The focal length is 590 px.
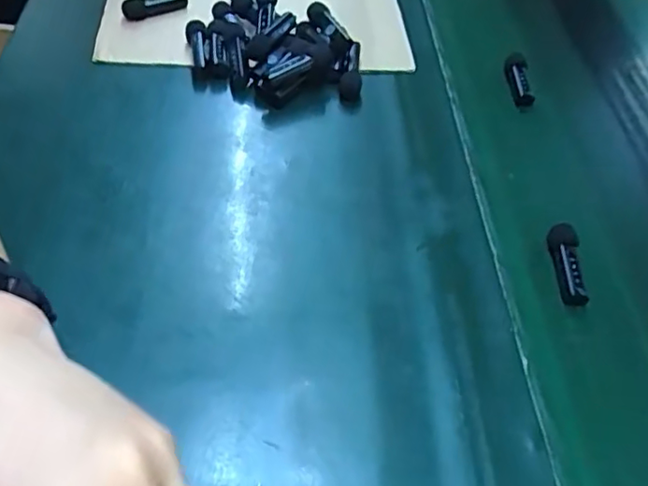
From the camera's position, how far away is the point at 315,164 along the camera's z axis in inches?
18.95

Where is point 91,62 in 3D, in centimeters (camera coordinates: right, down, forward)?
(-21.6, -16.8, 53.6)

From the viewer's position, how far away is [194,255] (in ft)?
1.337

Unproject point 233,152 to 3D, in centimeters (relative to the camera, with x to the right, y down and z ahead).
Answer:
(-7.4, -7.4, 47.8)

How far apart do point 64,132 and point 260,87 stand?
0.550 feet

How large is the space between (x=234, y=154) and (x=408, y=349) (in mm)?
215

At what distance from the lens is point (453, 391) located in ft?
1.172

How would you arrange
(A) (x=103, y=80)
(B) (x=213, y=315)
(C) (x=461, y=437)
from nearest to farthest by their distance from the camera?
(C) (x=461, y=437) → (B) (x=213, y=315) → (A) (x=103, y=80)

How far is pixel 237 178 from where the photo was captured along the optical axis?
1.504ft

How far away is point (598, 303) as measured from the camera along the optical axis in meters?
0.435

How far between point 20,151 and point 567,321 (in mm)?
423

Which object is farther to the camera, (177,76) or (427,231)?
(177,76)

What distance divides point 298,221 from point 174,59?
220 millimetres

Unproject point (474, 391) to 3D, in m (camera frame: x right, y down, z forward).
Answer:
(0.090, 0.089, 0.362)

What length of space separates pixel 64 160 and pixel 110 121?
2.31 inches

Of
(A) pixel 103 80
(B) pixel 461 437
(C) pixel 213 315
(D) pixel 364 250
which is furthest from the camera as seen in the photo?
(A) pixel 103 80

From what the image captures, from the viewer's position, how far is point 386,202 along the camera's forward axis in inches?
17.95

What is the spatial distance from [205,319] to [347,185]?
16.1cm

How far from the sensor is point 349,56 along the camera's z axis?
0.543 meters

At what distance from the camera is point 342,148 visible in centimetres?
49.9

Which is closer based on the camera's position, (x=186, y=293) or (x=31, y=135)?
(x=186, y=293)

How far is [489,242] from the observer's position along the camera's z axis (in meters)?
0.456

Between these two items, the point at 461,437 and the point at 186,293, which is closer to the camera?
the point at 461,437
